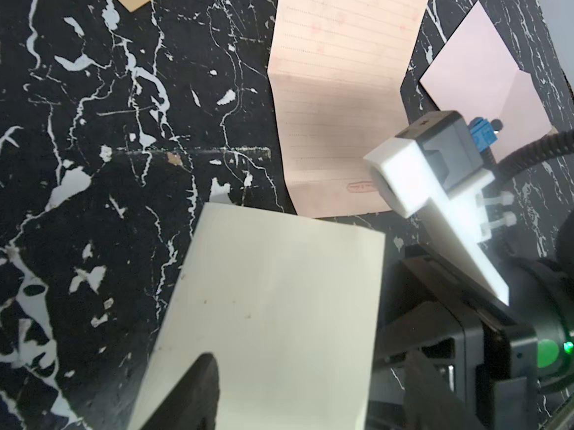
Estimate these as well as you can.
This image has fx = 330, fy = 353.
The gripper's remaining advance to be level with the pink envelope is 0.34 metres.
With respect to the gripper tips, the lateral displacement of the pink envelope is 0.19 metres to the right.
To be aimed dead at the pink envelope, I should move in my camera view up.
